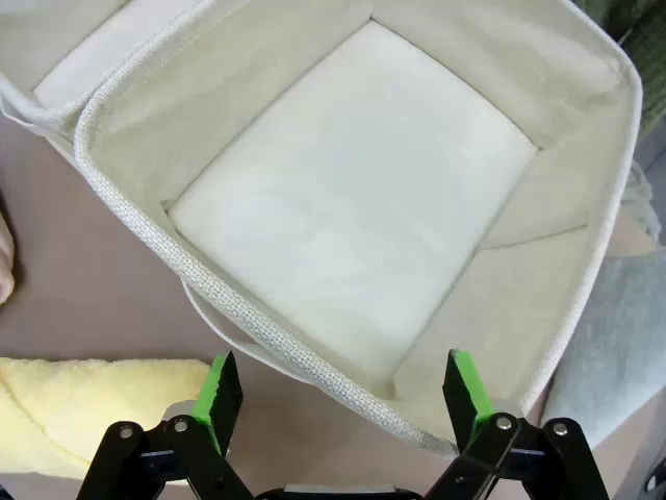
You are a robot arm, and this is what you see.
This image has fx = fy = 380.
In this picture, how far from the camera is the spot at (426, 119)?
0.301 m

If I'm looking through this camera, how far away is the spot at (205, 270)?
0.127 m

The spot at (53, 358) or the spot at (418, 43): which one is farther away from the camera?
the spot at (418, 43)

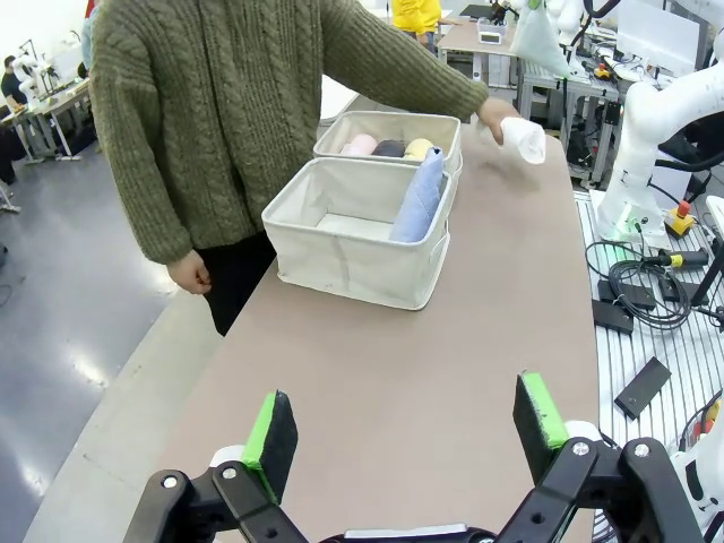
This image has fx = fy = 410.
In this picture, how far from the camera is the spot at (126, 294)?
2.045 m

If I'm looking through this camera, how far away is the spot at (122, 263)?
2.244 m

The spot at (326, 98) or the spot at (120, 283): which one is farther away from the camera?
the spot at (120, 283)

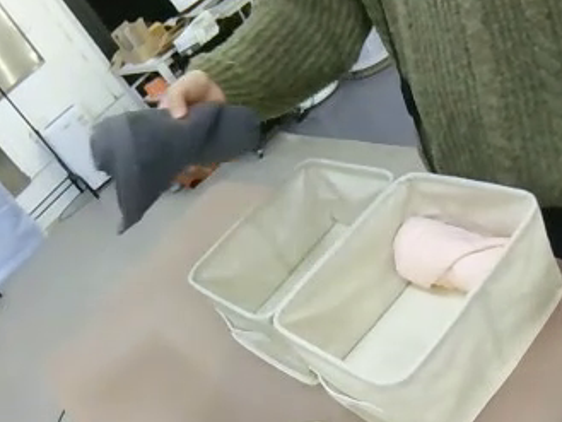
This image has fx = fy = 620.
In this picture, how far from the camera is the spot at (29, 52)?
4.231 m

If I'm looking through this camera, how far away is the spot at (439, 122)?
0.820 m

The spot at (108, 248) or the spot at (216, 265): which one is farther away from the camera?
the spot at (108, 248)

